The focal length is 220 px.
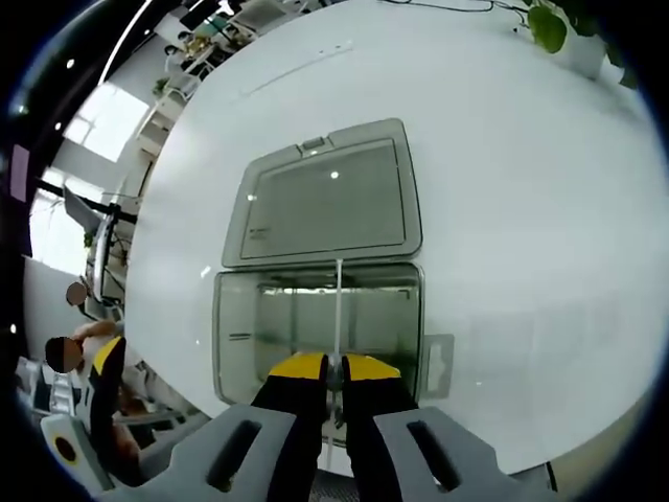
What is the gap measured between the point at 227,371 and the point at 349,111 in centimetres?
28.8

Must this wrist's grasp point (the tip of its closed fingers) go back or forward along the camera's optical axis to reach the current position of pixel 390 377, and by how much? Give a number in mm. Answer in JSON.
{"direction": "back", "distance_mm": 42}

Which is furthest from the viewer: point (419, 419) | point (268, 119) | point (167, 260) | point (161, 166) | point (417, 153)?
point (161, 166)

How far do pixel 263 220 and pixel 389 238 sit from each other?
0.110m

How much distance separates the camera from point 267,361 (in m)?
0.181

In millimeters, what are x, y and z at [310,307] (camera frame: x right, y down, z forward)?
(-20, 43, 175)

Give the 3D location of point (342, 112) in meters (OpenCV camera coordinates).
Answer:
(0.008, -0.161, 0.213)

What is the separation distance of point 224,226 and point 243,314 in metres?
0.124

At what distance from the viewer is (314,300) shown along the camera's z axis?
17.5 centimetres

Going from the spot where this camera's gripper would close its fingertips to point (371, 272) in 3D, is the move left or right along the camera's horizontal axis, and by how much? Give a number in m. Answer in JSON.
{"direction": "right", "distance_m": 0.019}

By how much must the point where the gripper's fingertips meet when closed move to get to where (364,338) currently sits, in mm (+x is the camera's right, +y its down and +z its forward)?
(17, -1, 27)

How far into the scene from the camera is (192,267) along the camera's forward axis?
0.869 ft

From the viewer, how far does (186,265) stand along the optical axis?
27.5cm

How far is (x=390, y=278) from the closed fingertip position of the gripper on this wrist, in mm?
64

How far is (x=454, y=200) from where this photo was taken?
0.147 meters

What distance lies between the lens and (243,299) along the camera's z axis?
0.609ft

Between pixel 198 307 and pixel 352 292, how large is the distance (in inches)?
8.37

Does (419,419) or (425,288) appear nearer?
(419,419)

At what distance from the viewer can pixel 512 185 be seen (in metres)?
0.127

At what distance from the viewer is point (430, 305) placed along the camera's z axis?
14.0 cm

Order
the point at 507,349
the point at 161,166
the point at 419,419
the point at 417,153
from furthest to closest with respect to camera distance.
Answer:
the point at 161,166
the point at 417,153
the point at 507,349
the point at 419,419

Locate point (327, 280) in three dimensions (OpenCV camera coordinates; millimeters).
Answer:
(-6, 20, 170)

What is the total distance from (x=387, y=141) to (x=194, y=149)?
439mm

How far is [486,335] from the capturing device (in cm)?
11.8

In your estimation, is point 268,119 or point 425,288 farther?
point 268,119

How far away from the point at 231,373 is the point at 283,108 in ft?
1.094
